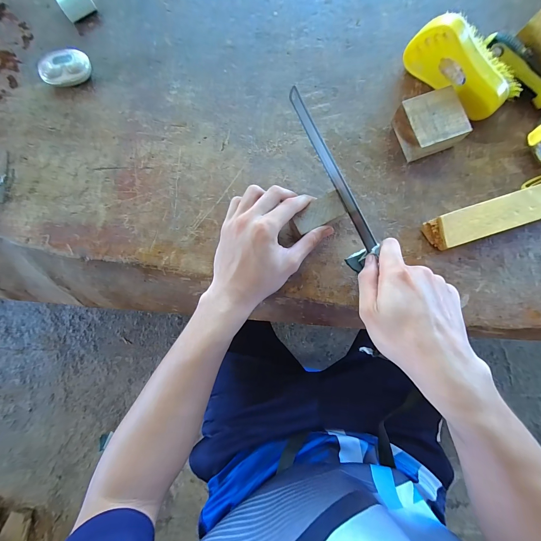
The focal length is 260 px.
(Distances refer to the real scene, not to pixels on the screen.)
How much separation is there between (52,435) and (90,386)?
8.77 inches

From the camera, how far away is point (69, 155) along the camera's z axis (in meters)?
0.34

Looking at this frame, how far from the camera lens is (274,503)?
11.25 inches

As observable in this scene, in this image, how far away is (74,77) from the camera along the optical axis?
33.8 centimetres

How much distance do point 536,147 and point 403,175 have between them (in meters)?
0.15

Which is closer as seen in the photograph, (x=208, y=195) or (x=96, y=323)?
(x=208, y=195)

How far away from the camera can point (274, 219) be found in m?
0.26

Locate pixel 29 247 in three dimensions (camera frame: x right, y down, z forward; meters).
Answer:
(-0.302, -0.029, 0.331)

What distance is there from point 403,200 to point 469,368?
0.20 meters

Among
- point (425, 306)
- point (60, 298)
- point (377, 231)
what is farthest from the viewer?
point (60, 298)

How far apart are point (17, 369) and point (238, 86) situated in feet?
4.40

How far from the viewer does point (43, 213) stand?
1.094 ft

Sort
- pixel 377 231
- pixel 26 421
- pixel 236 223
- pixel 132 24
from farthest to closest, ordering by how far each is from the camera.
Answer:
pixel 26 421 → pixel 132 24 → pixel 377 231 → pixel 236 223

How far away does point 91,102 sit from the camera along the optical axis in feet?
1.14

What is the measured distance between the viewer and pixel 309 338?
99.3 centimetres

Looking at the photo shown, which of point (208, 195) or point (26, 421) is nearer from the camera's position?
point (208, 195)

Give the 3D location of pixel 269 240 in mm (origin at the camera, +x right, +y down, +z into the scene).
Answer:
(-1, -29, 260)

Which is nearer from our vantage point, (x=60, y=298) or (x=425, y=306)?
(x=425, y=306)

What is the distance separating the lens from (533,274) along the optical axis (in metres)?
0.30

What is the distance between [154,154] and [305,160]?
19.3 centimetres

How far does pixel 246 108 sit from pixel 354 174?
16.2cm

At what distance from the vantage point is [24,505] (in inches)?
38.26

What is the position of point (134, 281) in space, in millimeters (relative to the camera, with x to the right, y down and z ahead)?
(-176, 14, 343)
